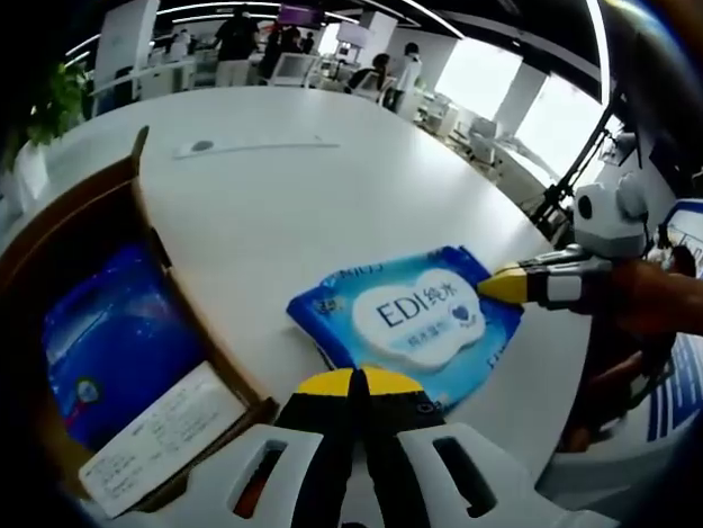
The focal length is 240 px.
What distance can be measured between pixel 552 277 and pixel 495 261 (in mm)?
158

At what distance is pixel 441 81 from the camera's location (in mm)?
3863

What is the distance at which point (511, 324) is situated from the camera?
171 mm

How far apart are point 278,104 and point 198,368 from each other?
2.164ft

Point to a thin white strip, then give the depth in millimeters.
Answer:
(257,146), 329 millimeters

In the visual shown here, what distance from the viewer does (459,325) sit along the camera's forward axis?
154 mm

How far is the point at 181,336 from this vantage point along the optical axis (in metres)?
0.088

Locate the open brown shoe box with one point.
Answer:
(144, 223)

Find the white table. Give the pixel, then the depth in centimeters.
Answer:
(285,197), 26.4 centimeters

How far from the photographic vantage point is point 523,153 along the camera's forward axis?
3019 mm

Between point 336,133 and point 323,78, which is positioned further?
point 323,78

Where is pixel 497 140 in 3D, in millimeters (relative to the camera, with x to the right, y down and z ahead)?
(2325, -1994, 2920)

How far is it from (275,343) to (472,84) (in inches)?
221.32

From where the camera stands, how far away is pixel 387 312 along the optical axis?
0.487 feet

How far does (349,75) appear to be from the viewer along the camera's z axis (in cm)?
277.2

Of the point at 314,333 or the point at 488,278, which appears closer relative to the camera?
the point at 314,333

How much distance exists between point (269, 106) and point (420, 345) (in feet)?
2.065

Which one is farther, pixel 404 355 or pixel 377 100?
pixel 377 100

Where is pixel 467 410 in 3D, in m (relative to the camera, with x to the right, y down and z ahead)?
(0.095, 0.122, 0.154)

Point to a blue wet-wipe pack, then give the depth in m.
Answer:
(414, 321), 0.147 m

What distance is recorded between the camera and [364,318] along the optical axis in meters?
0.142

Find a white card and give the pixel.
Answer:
(161,439)
